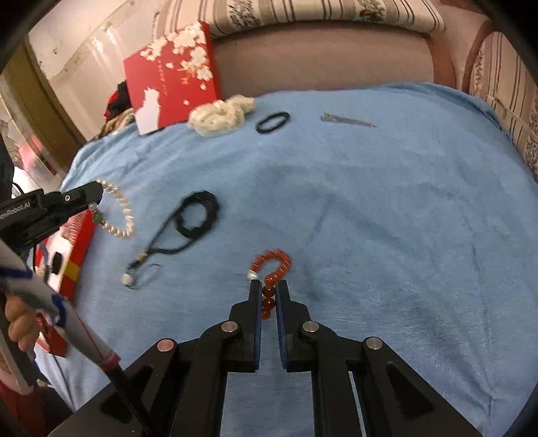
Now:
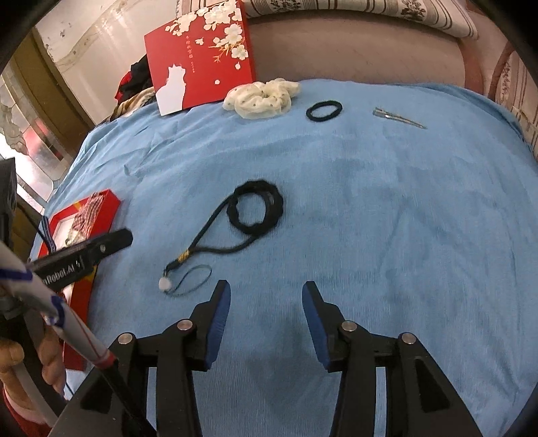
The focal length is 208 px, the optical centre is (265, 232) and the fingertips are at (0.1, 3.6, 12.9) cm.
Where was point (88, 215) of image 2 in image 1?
[75, 226]
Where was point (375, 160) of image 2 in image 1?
[308, 164]
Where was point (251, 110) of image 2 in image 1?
[209, 128]
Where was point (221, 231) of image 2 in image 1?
[170, 235]
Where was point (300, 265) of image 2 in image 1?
[226, 261]
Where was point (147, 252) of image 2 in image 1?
[117, 255]
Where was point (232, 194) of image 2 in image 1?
[181, 204]
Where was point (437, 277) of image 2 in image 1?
[364, 273]
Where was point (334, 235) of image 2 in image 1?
[260, 235]
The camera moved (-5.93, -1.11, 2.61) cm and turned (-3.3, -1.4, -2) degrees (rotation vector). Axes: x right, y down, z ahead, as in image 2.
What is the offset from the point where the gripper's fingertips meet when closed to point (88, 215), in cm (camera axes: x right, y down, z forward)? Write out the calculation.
In image 1: (75, 226)
Lens distortion: too large to triangulate
Depth by eye ≈ 21.2 cm
Right of the camera ≈ -24.9 cm
Down from the camera ≈ -2.3 cm
From the fingertips = (right, down, depth) - fingertips = (-24.9, -2.3, 21.2) - (0.1, 3.6, 12.9) = (-25.0, -5.9, 8.3) cm
Between the fingers? no
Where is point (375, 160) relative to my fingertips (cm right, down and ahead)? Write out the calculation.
In image 1: (308, 164)
Lens distortion: too large to triangulate
Depth by eye ≈ 18.8 cm
Right of the camera ≈ 11.6 cm
Down from the camera ≈ -7.5 cm
From the fingertips = (right, down, depth) - fingertips = (11.6, -7.5, 18.8) - (0.1, 3.6, 12.9) = (11.5, -11.1, 5.9) cm
Between the fingers? no
